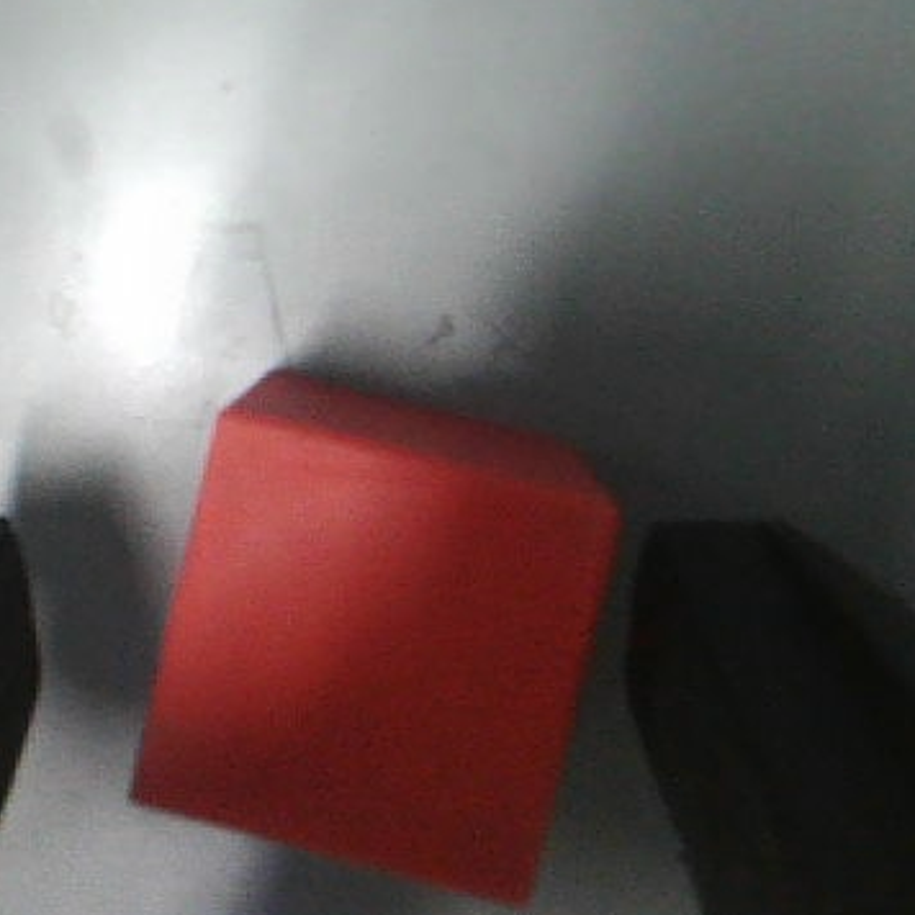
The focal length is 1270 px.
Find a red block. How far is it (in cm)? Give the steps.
Location: (397, 566)
Endpoints: (180, 582), (579, 682)
Apparent size = sqrt((579 - 180)**2 + (682 - 582)**2) = 411 px
Real size ~ 3.4 cm
Distance from the camera = focal length * real size / apparent size = 1270 * 3.4 / 411 = 10.5 cm
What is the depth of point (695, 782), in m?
0.094
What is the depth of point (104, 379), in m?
0.150
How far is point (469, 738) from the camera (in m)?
0.105
